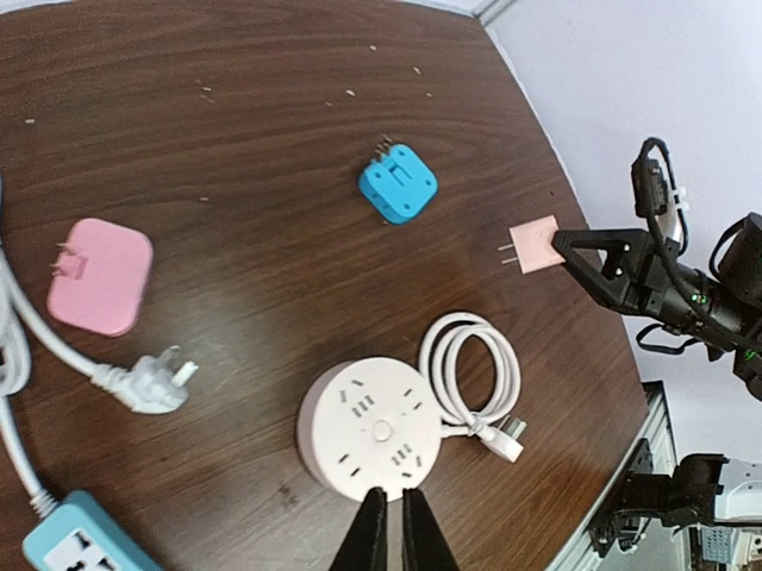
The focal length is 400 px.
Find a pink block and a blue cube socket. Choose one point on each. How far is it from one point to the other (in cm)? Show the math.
Pink block: at (104, 258), depth ≈ 19.6 cm
Blue cube socket: at (398, 183), depth ≈ 33.2 cm
Gap in the image plane ≈ 19.1 cm
Depth gap = 33.2 - 19.6 = 13.6 cm
Total distance = √(gap in the image plane² + depth gap²) = √(19.1² + 13.6²) = 23.4 cm
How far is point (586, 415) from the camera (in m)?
0.438
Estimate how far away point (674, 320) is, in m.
0.287
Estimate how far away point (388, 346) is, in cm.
31.0
